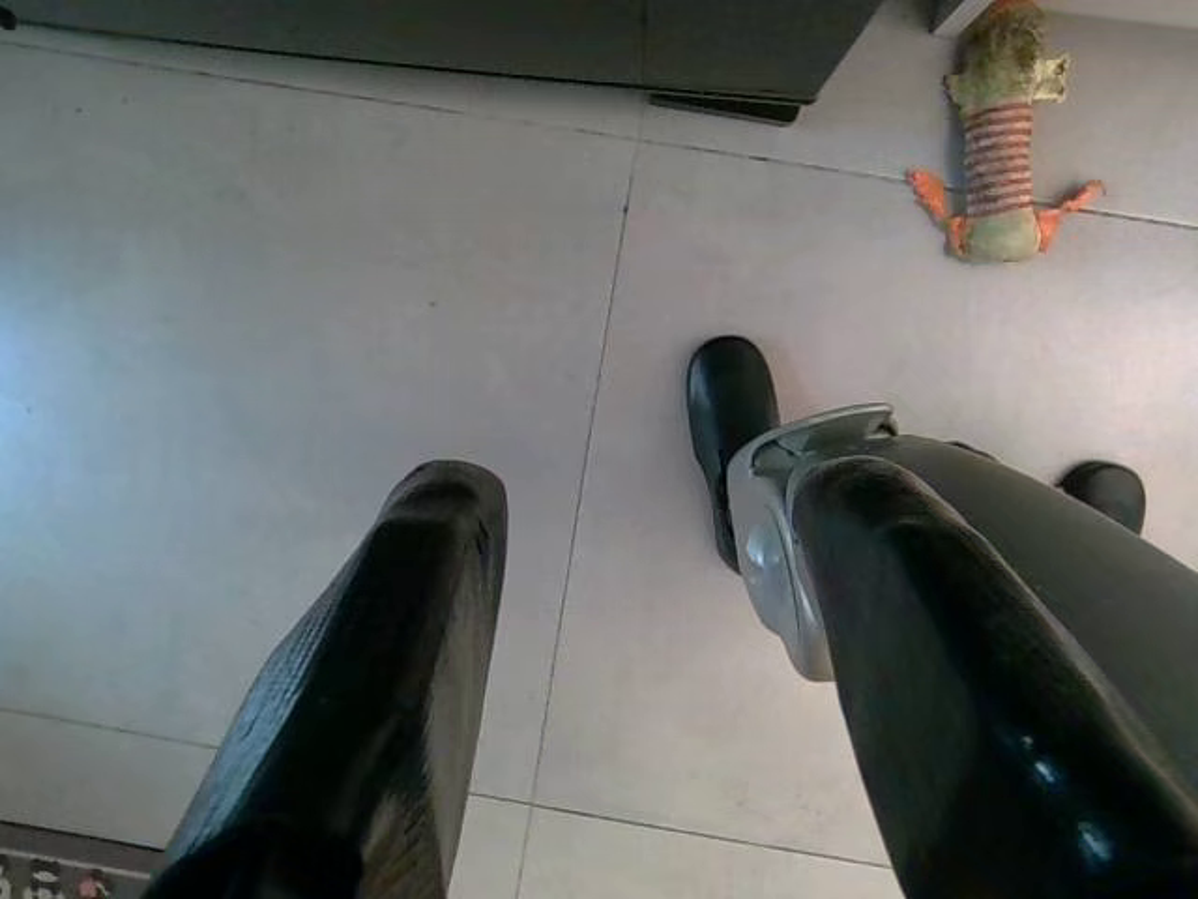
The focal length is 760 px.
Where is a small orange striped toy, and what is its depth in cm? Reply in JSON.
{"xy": [1004, 75], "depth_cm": 53.7}
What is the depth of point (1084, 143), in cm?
57.4
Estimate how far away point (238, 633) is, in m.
0.672
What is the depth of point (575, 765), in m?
0.669
